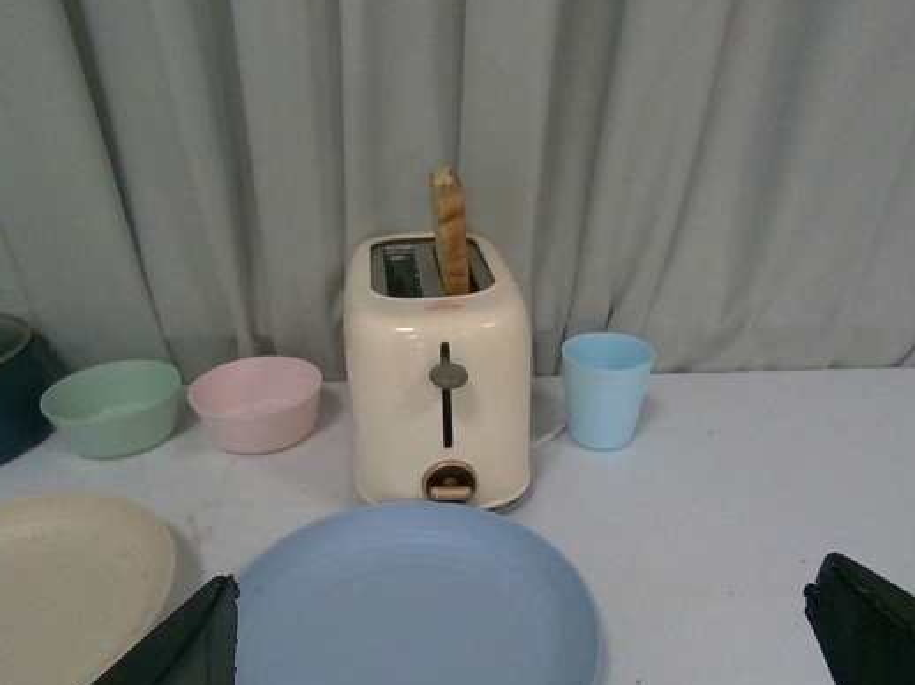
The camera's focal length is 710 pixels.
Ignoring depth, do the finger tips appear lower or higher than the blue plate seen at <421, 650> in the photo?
Higher.

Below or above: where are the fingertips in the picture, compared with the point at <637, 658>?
Above.

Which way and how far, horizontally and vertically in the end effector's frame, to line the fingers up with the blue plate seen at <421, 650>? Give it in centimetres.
Left: 1.9 cm, then down: 25.9 cm.

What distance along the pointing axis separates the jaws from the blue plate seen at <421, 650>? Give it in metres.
0.219 m.

